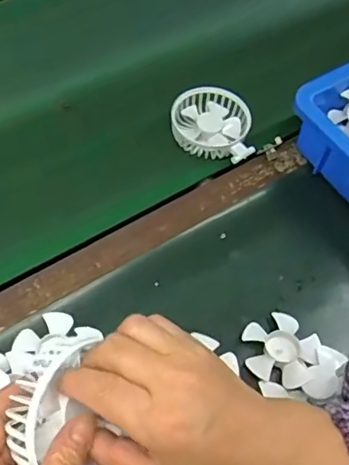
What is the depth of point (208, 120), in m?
0.578
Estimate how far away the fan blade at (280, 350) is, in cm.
46.3
